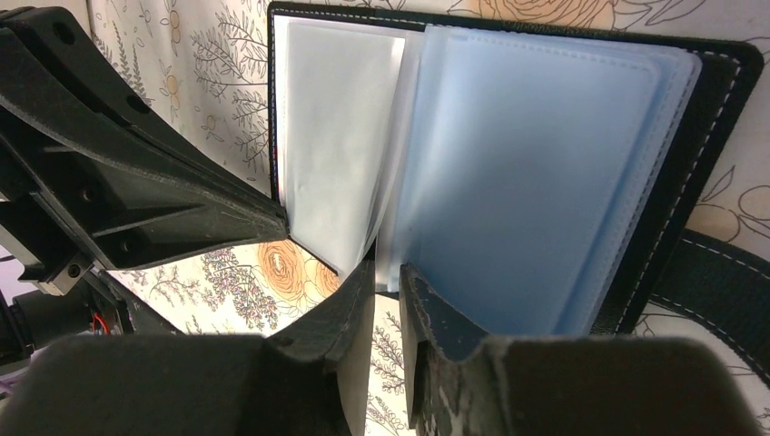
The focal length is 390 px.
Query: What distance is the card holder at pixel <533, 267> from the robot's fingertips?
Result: ~5.7 cm
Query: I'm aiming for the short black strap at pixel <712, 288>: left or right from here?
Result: right
